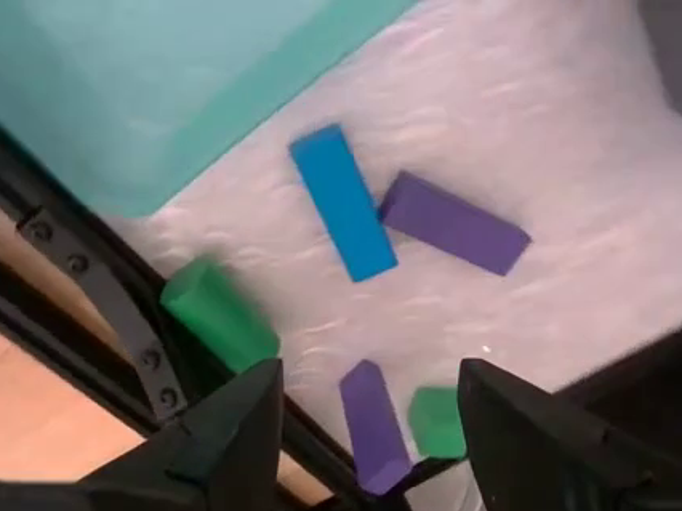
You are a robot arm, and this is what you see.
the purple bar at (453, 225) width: 26 mm
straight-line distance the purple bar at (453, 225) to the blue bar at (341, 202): 58 mm
